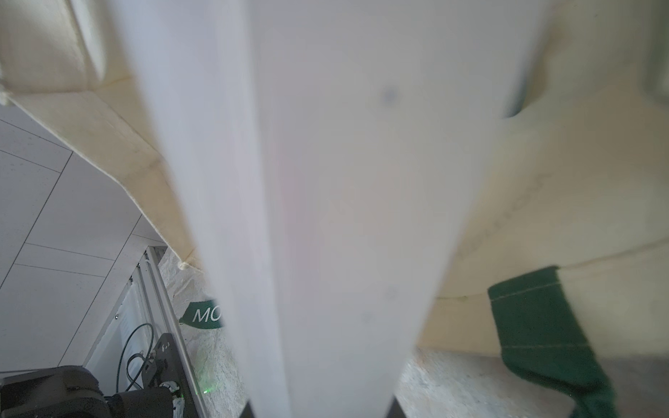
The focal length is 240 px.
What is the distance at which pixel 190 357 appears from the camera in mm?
306

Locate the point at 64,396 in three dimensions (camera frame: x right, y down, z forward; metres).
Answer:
(-0.234, 0.152, 0.191)

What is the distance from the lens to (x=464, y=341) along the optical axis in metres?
0.161

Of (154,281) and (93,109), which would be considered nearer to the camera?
(93,109)

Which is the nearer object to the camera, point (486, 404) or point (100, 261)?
point (486, 404)

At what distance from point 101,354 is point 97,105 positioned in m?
0.571

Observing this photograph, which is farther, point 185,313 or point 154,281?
point 154,281

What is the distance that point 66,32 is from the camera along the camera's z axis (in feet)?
0.371

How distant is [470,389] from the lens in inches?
5.94

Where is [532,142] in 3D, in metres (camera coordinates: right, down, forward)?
(0.134, -0.042, 0.174)

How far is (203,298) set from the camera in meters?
0.330

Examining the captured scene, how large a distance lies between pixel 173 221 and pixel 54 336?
23.23 inches

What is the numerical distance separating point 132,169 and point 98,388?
24.4 cm

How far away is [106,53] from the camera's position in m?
0.124

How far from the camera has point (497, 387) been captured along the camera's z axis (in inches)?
5.72

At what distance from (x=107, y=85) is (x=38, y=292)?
21.03 inches

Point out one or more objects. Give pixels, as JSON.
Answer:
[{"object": "case", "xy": [321, 217]}]

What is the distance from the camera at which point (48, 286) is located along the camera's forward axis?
0.411 metres
